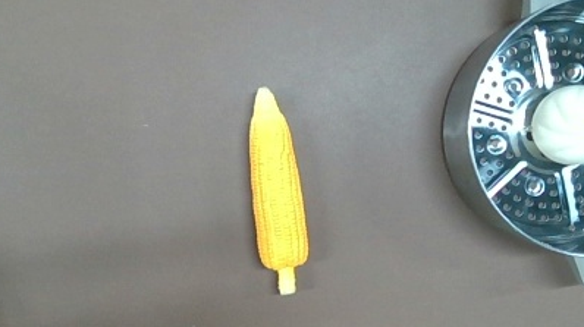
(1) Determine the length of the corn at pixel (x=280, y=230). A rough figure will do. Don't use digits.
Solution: Twenty-one centimetres
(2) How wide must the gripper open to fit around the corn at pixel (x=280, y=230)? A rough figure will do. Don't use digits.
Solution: Five centimetres
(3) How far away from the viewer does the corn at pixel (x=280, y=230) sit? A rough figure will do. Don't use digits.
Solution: Fifty-six centimetres
